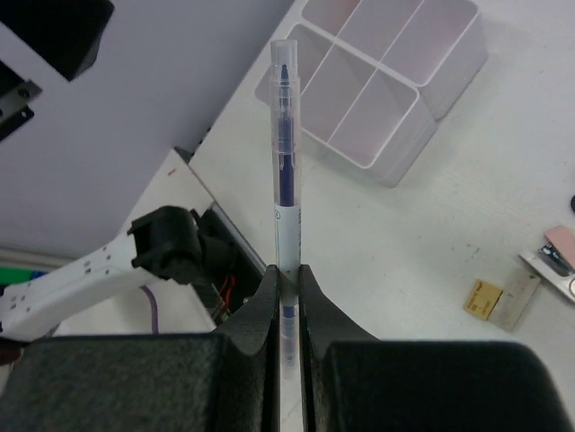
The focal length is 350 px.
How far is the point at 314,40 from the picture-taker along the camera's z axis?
39.2 centimetres

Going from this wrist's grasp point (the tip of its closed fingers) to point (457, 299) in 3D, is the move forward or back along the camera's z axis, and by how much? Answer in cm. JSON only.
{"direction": "forward", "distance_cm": 19.6}

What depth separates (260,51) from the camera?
2.239ft

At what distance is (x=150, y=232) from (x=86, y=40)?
0.28 meters

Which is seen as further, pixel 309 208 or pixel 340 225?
pixel 309 208

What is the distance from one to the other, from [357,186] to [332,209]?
42 millimetres

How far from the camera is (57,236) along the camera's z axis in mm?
670

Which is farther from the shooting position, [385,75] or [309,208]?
[309,208]

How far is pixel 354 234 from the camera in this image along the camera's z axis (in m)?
0.43

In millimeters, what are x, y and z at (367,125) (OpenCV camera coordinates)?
(81, -106, 391)

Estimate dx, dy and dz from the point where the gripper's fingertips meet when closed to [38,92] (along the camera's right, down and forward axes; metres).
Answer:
(-0.153, -0.095, 0.060)

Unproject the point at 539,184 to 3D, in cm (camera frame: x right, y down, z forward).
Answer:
(23.0, -3.5, 32.8)

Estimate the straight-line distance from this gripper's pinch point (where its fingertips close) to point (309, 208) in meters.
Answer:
0.33

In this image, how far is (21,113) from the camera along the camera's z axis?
0.672 feet

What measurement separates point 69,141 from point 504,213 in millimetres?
642

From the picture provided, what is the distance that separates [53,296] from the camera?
42.7cm

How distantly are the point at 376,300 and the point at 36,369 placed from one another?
0.39 m

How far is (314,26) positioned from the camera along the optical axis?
0.37 m

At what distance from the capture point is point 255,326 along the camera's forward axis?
0.08 meters

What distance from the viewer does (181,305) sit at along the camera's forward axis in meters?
0.58

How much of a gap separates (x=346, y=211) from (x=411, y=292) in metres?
0.13

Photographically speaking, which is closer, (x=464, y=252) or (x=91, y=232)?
(x=464, y=252)

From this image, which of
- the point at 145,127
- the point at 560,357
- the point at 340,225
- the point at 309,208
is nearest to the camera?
the point at 560,357

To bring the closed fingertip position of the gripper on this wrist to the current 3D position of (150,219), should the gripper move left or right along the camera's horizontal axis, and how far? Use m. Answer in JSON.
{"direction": "left", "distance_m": 0.177}

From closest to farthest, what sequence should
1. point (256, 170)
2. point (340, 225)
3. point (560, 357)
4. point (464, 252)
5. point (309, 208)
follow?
point (560, 357) < point (464, 252) < point (340, 225) < point (309, 208) < point (256, 170)

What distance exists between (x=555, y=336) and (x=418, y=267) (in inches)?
5.09

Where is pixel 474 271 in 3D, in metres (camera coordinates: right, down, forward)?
(0.176, 0.048, 0.342)
